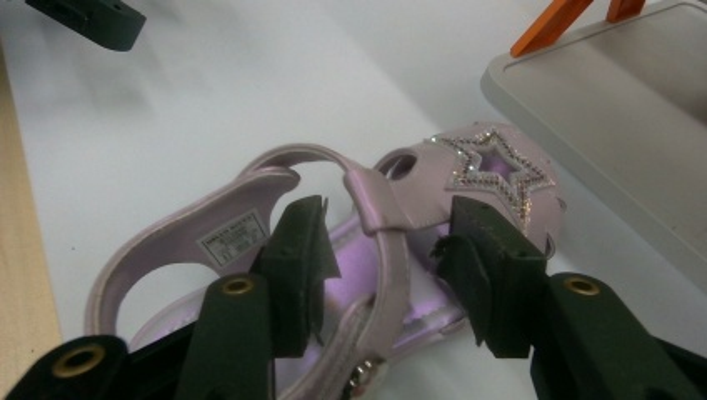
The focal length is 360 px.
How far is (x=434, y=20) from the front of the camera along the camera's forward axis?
268 millimetres

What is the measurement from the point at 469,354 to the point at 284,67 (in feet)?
0.603

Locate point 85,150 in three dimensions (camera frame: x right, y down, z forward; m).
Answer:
(-0.127, -0.023, 0.171)

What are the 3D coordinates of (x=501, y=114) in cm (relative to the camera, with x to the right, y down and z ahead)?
(8.8, -5.1, 21.6)

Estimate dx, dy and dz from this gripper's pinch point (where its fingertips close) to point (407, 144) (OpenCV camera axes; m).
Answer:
(0.021, -0.036, 0.083)

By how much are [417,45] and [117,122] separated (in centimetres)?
18.8

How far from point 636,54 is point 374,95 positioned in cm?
19.5

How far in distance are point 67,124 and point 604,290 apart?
226mm

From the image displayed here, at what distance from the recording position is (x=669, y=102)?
227 millimetres

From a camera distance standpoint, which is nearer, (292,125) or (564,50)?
(292,125)

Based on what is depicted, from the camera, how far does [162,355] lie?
0.061 metres

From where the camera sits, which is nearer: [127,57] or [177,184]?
[177,184]

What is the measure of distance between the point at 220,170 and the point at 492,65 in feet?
0.564

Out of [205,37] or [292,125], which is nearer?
[292,125]

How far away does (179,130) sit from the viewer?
18.4cm

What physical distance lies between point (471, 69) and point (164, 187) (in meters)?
0.198

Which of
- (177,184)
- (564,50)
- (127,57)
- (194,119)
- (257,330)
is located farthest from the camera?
(564,50)

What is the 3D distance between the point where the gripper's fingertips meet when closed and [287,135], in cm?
9.8

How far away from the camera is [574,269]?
0.163 metres

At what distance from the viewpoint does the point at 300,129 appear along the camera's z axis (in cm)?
19.4

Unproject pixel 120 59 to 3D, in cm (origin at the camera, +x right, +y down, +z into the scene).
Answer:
(-13.5, -8.2, 20.9)

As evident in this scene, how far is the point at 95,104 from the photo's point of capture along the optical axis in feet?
0.618

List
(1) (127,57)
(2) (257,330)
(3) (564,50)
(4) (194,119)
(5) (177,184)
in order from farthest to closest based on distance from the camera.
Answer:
(3) (564,50), (1) (127,57), (4) (194,119), (5) (177,184), (2) (257,330)

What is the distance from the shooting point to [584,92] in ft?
0.727

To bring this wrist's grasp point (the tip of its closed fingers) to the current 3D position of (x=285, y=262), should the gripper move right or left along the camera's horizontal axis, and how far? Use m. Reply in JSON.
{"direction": "left", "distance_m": 0.022}

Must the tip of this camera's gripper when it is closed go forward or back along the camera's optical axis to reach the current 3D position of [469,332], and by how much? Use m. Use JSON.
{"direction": "forward", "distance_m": 0.030}

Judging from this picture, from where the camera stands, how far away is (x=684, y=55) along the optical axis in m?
0.260
